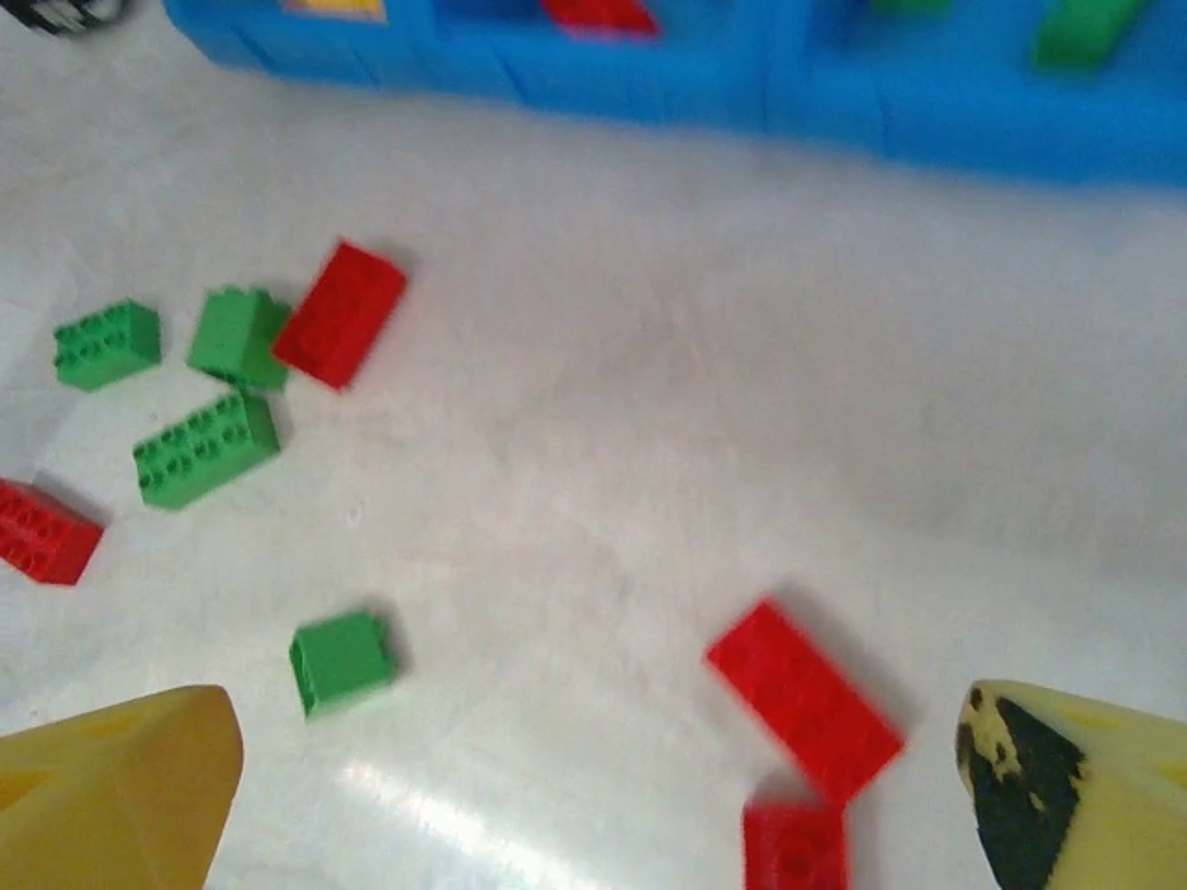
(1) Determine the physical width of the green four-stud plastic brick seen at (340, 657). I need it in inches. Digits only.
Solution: 1.4
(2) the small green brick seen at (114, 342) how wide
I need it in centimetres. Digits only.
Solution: 3.5
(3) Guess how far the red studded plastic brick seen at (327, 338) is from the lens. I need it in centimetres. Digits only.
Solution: 32.7
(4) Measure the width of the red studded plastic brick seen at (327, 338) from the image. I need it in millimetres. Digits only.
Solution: 36
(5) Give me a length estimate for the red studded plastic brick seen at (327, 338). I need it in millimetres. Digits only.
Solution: 61
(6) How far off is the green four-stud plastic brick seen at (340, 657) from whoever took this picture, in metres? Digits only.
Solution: 0.285
